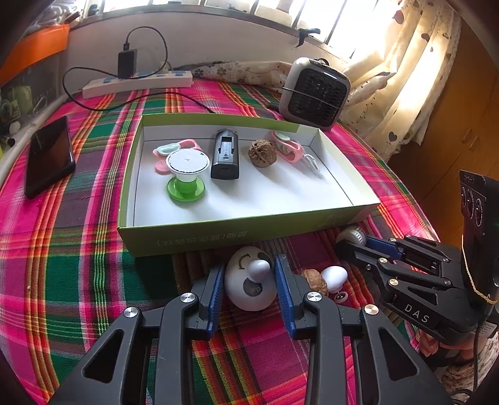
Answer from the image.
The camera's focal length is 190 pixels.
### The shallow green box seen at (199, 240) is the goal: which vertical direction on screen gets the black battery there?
Down.

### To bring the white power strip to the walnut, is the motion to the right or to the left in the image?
Right.

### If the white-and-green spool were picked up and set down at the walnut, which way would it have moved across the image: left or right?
Right.

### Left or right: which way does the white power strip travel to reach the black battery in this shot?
Right.

